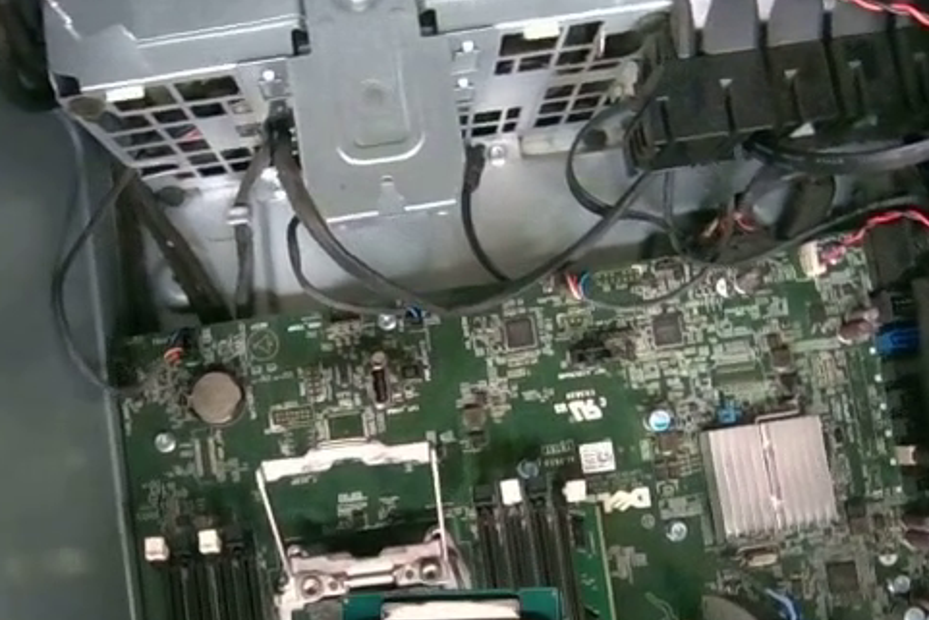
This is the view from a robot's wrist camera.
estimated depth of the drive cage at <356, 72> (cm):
23.0
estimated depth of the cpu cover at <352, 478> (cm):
30.3
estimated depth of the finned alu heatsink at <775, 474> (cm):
29.1
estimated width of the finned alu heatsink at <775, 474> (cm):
4.6
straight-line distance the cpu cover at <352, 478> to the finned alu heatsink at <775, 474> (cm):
16.3
